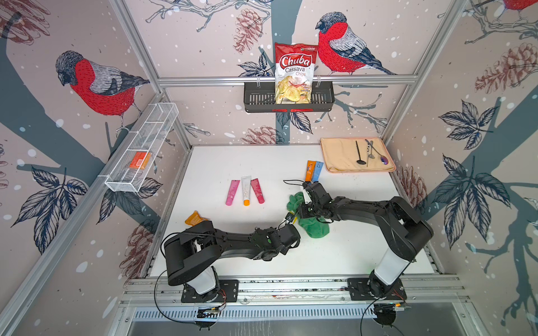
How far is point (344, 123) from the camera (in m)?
1.185
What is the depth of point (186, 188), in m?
1.059
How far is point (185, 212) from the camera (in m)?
0.952
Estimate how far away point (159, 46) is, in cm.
84.8
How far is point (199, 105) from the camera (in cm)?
108.2
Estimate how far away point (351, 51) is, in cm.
88.9
